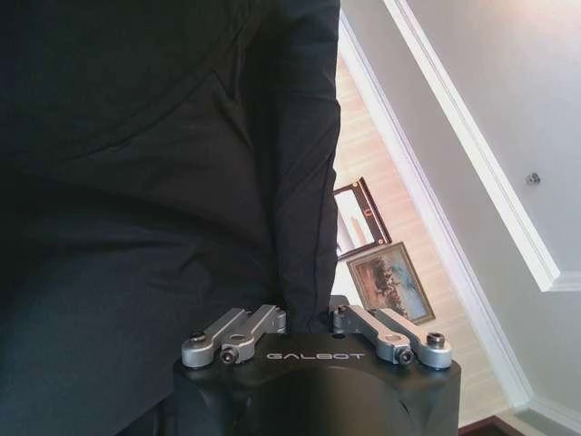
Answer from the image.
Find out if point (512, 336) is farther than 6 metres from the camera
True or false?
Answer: False
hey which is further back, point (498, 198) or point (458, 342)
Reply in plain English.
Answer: The more distant is point (458, 342).
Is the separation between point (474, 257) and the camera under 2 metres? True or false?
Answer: False
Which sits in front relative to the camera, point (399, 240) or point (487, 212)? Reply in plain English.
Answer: The nearer one is point (487, 212).
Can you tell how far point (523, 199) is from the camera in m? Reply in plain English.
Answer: It's 2.55 metres away.
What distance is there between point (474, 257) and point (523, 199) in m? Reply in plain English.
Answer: Best guess: 0.97 metres.
